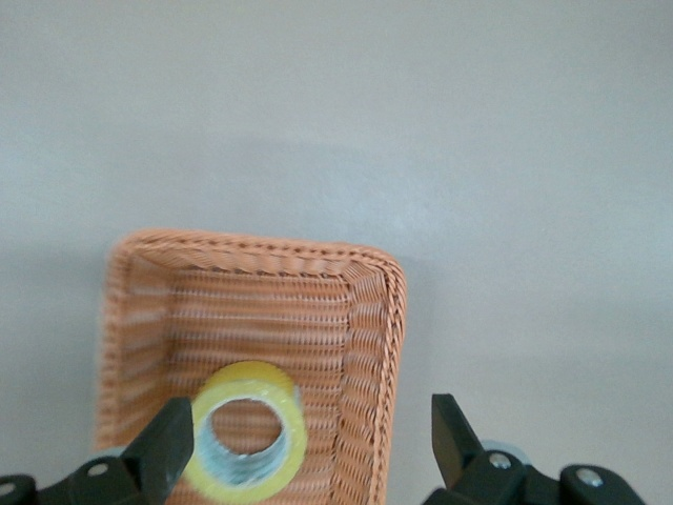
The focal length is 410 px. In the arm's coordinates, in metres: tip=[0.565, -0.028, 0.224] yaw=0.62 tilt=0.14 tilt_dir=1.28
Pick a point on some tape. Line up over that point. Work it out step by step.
Tape: at (249, 429)
Spot straight below the gripper: (299, 308)
Offset right in the picture ~ -0.050 m
Offset up in the picture ~ -0.119 m
Picture right, in the arm's axes = (cos(yaw), sin(yaw)) = (cos(0.62), sin(0.62)) = (0.814, 0.581)
Picture up, in the arm's axes = (-sin(yaw), cos(yaw)) = (-0.581, 0.814)
Move = offset right * picture right + offset up * picture up = -0.050 * (0.814, 0.581) + (-0.119) * (-0.581, 0.814) = (0.028, -0.126) m
New position = tip + move = (0.565, -0.028) + (0.028, -0.126) = (0.593, -0.154) m
Length of the move = sqrt(0.028**2 + (-0.126)**2) = 0.129 m
Already lined up (within 0.02 m)? 0.129 >= 0.02, so no
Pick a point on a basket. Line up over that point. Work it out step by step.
Basket: at (363, 316)
Spot straight below the gripper: (299, 308)
Offset right in the picture ~ 0.060 m
Offset up in the picture ~ -0.006 m
Picture right, in the arm's axes = (cos(yaw), sin(yaw)) = (cos(0.62), sin(0.62)) = (0.814, 0.581)
Picture up, in the arm's axes = (-sin(yaw), cos(yaw)) = (-0.581, 0.814)
Move = offset right * picture right + offset up * picture up = 0.060 * (0.814, 0.581) + (-0.006) * (-0.581, 0.814) = (0.052, 0.030) m
New position = tip + move = (0.565, -0.028) + (0.052, 0.030) = (0.617, 0.002) m
Length of the move = sqrt(0.052**2 + 0.030**2) = 0.060 m
Already lined up (within 0.02 m)? 0.060 >= 0.02, so no
